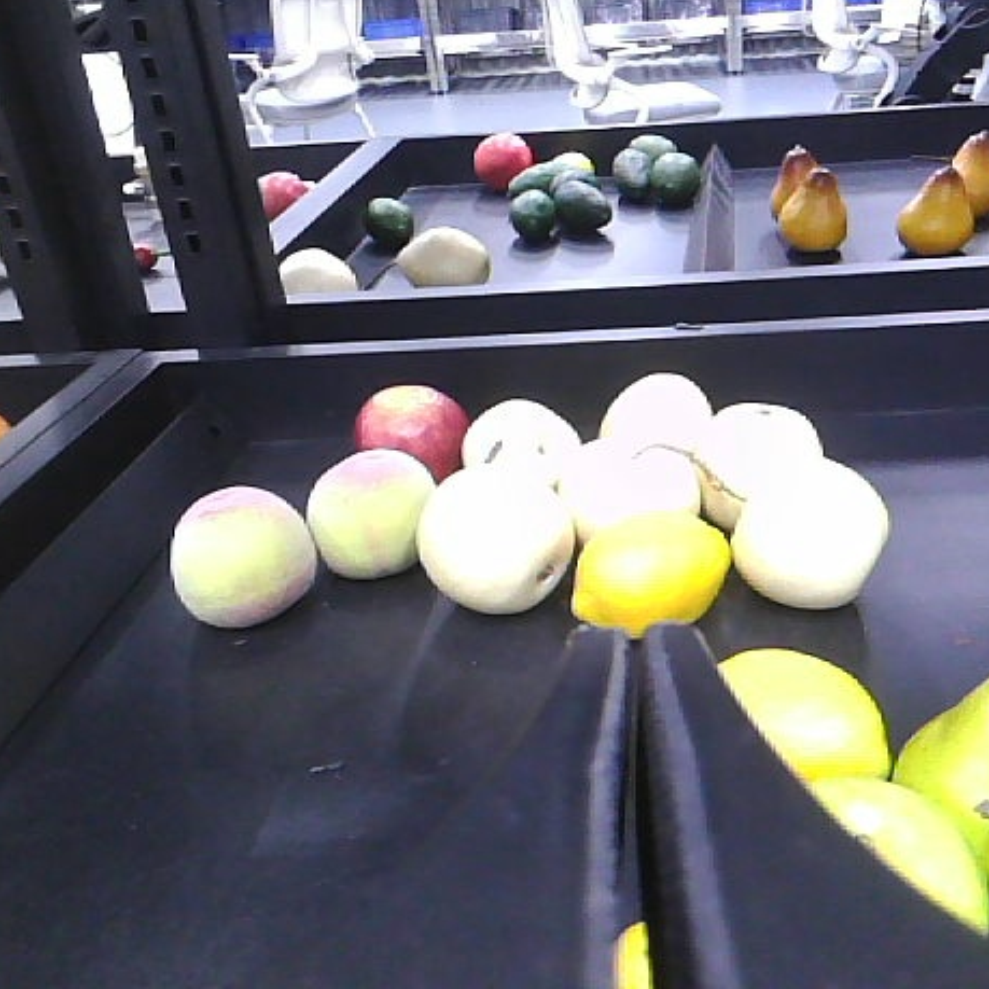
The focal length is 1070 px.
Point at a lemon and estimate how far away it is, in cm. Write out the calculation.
Location: (649, 569)
Edges: (576, 574), (727, 574)
Size in pixels = 727 - 576 = 151 px
Real size: about 8.0 cm
Depth = focal length * real size / size in pixels = 1070 * 8.0 / 151 = 56.7 cm
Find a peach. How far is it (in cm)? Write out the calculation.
Location: (369, 511)
Edges: (350, 579), (382, 449)
Size in pixels = sqrt((382 - 350)^2 + (579 - 449)^2) = 134 px
Real size: about 8.0 cm
Depth = focal length * real size / size in pixels = 1070 * 8.0 / 134 = 63.9 cm
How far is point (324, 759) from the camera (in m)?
0.508
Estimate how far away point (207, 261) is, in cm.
80.3
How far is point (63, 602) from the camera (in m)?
0.605
